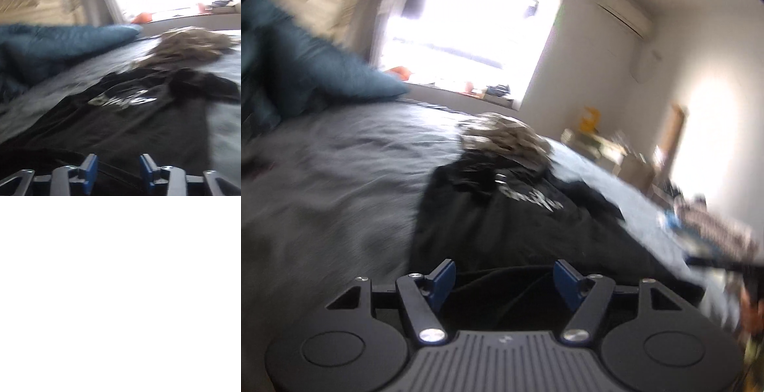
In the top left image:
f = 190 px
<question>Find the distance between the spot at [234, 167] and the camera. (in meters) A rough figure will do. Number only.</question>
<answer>0.20</answer>
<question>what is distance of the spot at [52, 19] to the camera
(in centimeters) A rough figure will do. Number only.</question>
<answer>172</answer>
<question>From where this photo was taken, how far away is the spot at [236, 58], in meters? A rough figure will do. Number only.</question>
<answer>0.63</answer>
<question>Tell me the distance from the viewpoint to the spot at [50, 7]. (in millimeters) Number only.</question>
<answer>1695</answer>
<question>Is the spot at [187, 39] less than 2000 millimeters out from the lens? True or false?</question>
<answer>True.</answer>
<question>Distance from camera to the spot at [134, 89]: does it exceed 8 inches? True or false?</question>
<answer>True.</answer>
